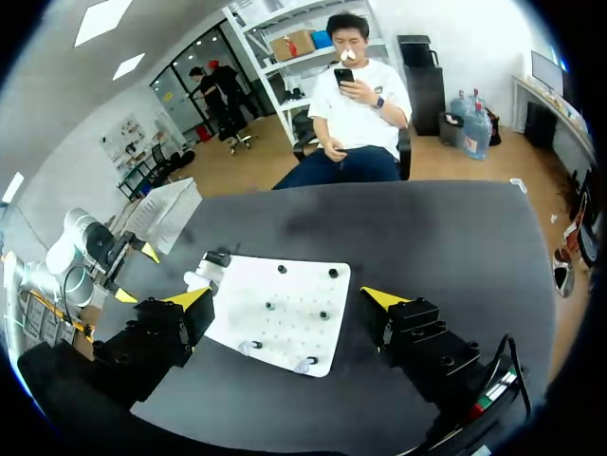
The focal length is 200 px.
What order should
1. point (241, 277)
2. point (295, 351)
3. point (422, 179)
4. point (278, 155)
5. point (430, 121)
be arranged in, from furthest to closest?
1. point (278, 155)
2. point (430, 121)
3. point (422, 179)
4. point (241, 277)
5. point (295, 351)

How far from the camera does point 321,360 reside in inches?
7.73

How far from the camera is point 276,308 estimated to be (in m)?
0.267

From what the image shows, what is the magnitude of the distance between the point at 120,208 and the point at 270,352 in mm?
4002

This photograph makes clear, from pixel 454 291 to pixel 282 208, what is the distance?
348 mm

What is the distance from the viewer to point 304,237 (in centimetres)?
34.2

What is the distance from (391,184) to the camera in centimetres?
34.4

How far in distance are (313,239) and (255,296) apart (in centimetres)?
13.2

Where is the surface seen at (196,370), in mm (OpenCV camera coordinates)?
(-157, 246, 234)

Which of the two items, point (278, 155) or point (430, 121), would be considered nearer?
point (430, 121)

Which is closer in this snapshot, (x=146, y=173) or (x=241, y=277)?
(x=241, y=277)

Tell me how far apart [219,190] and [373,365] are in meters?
2.342

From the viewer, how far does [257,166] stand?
226.6cm

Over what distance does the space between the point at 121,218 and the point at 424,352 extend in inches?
154.81

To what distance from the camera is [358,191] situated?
1.195 ft

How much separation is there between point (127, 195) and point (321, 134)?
12.317ft

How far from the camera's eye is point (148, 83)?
9.800 feet

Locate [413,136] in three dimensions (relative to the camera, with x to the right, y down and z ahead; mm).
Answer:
(1198, -840, 1590)

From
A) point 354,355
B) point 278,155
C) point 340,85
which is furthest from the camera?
point 278,155

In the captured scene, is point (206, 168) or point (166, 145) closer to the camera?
point (206, 168)

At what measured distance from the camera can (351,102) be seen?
797 millimetres

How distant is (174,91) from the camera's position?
3334mm

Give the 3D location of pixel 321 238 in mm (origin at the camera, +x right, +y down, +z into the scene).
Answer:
(48, 28, 327)
